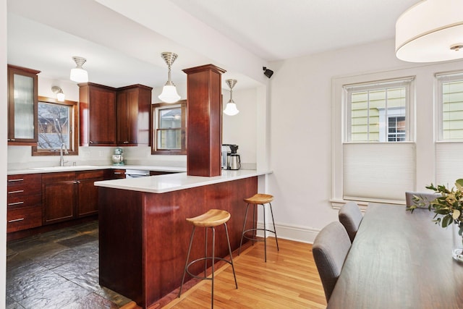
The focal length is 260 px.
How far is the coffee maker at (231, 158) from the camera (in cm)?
387.1
